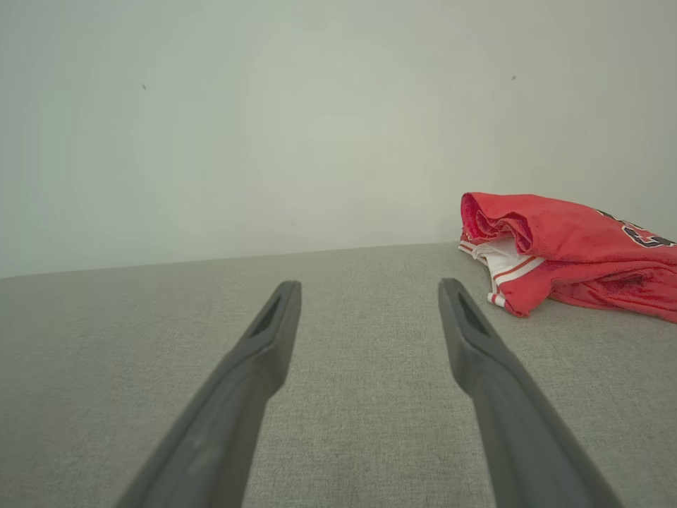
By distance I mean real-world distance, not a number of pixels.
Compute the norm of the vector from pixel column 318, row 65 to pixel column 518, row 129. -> 13.4 inches
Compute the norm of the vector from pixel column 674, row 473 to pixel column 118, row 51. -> 31.8 inches
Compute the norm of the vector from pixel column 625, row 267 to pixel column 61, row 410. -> 18.3 inches
